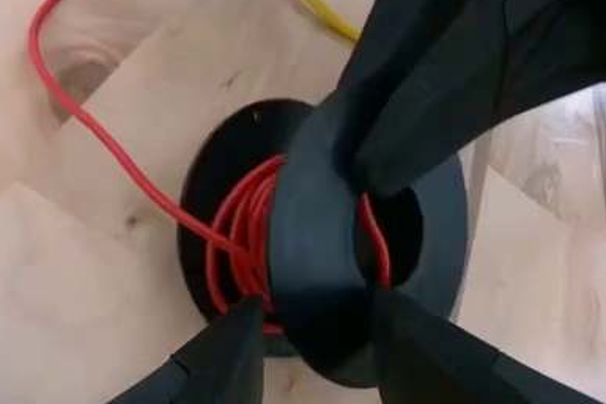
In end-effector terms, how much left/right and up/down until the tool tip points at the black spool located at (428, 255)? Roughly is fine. Right by 3 cm, up by 1 cm
